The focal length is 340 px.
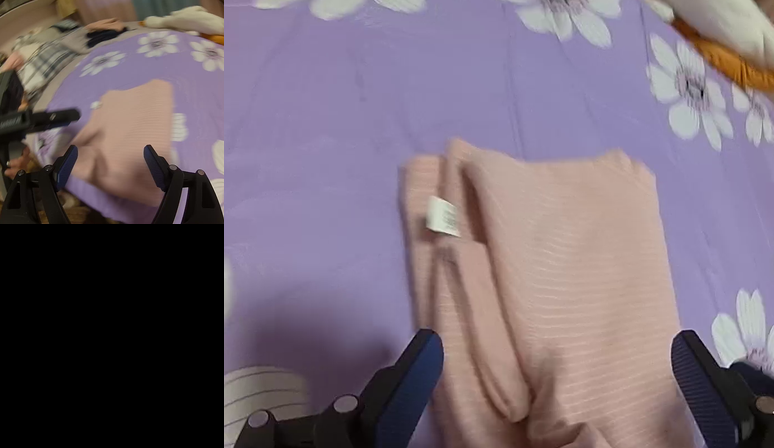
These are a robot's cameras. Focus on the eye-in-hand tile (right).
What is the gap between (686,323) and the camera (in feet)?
0.91

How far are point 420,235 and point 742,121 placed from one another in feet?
2.42

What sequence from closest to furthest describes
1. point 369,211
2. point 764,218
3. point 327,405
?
point 327,405, point 369,211, point 764,218

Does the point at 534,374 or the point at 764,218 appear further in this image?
the point at 764,218

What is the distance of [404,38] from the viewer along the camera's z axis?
0.962 ft

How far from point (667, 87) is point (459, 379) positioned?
0.54 m

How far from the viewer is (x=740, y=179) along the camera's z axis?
490 mm

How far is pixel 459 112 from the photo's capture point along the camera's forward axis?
0.912 feet

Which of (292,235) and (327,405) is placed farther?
(292,235)

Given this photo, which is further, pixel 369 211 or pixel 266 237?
pixel 369 211

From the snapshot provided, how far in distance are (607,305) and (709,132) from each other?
1.488 feet

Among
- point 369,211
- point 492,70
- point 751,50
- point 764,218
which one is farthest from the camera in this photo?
point 751,50

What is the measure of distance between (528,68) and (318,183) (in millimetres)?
262

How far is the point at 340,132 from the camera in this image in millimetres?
219

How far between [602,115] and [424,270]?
11.34 inches

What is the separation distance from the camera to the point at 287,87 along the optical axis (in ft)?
0.70

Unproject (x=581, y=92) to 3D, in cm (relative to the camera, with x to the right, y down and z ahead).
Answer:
(9.3, -15.8, 38.1)

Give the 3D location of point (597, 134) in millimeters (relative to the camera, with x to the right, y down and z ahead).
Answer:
(104, -98, 353)

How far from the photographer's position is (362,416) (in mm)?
70

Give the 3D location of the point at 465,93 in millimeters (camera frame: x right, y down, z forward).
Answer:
(-33, -116, 292)

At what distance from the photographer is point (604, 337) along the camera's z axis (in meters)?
0.20

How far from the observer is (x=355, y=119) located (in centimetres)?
22.9

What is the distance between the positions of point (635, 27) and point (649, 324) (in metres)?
0.52
